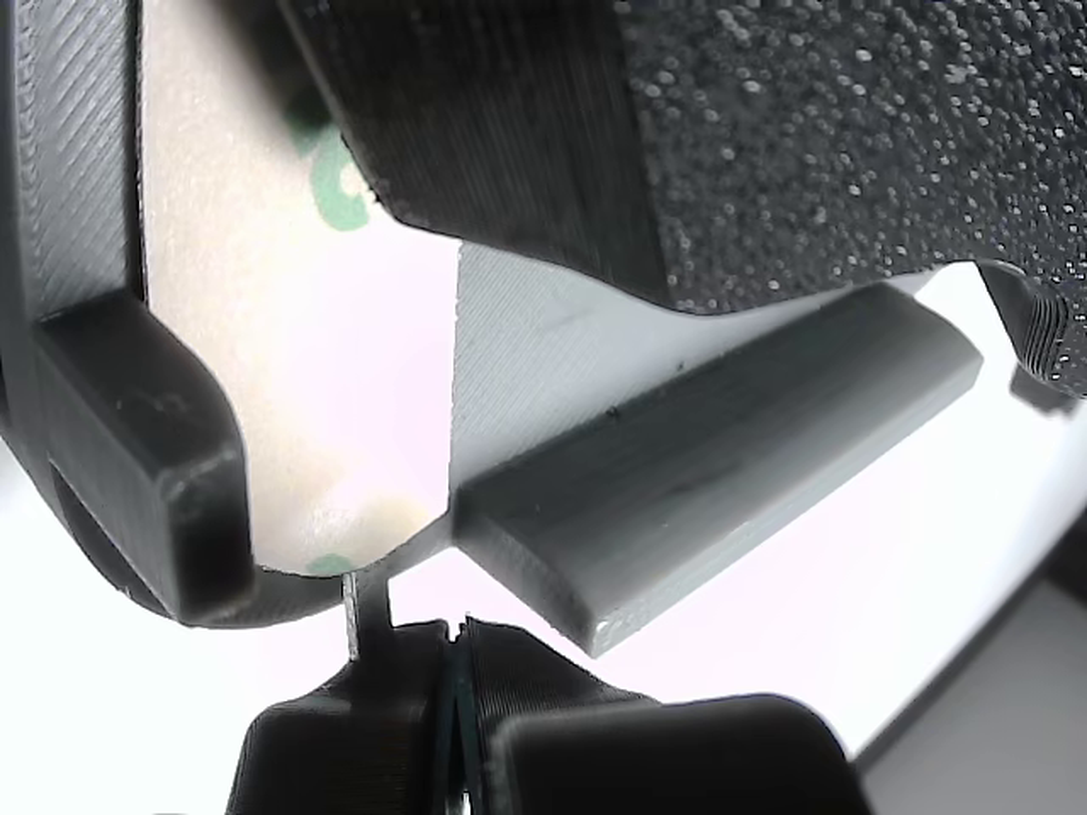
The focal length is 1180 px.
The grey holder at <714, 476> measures 2.3cm across.
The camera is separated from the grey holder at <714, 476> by 13.2cm.
